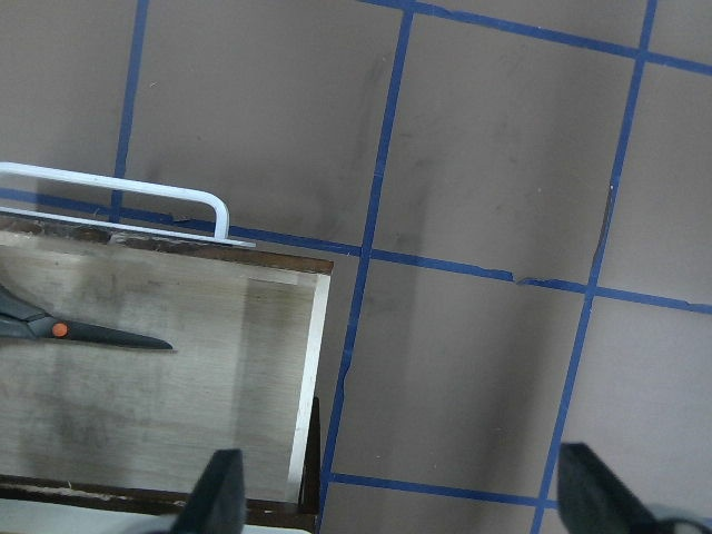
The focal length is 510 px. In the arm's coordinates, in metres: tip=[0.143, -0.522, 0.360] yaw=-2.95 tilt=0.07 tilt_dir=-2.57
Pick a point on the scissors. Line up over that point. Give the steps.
Scissors: at (26, 322)
Where the gripper would land: (349, 300)
Gap right in the image ≈ -0.244 m
Gap up in the image ≈ 0.009 m, after correcting for the viewing angle (in raw pixels, the point is below the landing spot)
Image right, in the arm's axes = (cos(yaw), sin(yaw)) = (cos(-2.95), sin(-2.95)) = (-0.982, -0.190)
Image up, in the arm's axes = (-sin(yaw), cos(yaw)) = (0.190, -0.982)
Move = gap right × image right + gap up × image up = -0.244 × (-0.982, -0.190) + 0.009 × (0.190, -0.982) = (0.241, 0.038) m
New position = tip + move = (0.143, -0.522) + (0.241, 0.038) = (0.384, -0.484) m
Length of the move = √(0.241² + 0.038²) = 0.244 m
Lined up before the move (within 0.02 m)? 0.244 ≥ 0.02, so no
